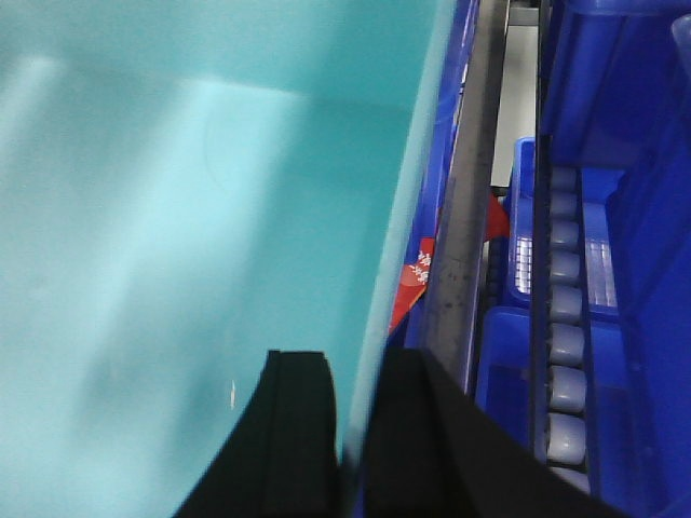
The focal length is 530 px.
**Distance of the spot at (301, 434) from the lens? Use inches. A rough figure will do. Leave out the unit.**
3

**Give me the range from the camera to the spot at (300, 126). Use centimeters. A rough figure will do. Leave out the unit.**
24

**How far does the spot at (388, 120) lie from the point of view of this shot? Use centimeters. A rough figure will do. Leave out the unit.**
24

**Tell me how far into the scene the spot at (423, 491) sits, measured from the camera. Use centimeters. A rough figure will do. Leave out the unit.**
8

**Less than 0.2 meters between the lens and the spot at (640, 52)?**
No.

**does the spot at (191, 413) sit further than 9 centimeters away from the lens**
Yes.

